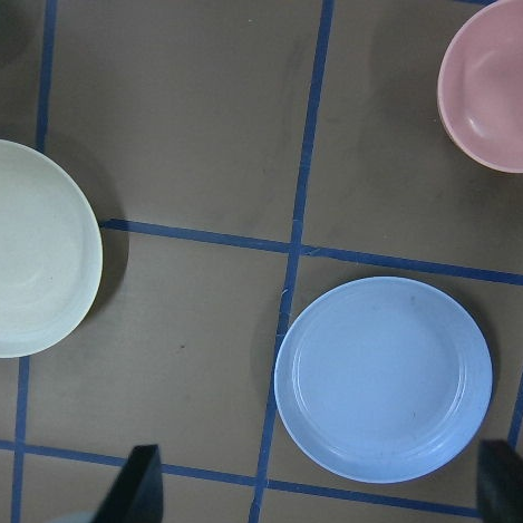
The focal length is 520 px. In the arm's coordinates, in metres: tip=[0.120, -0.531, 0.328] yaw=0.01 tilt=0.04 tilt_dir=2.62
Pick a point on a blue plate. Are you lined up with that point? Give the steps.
Blue plate: at (384, 380)
Going straight down, the gripper lands at: (305, 296)
Offset right in the picture ≈ 0.075 m
Offset up in the picture ≈ -0.085 m
Picture right, in the arm's axes = (cos(yaw), sin(yaw)) = (cos(0.01), sin(0.01)) = (1.000, 0.010)
Picture up, in the arm's axes = (-sin(yaw), cos(yaw)) = (-0.010, 1.000)
Move = offset right * picture right + offset up * picture up = 0.075 * (1.000, 0.010) + (-0.085) * (-0.010, 1.000) = (0.076, -0.084) m
Target = tip + move = (0.120, -0.531) + (0.076, -0.084) = (0.196, -0.615) m
Distance to move = sqrt(0.076^2 + (-0.084)^2) = 0.113 m
Lined up (within 0.02 m)? 0.113 >= 0.02, so no
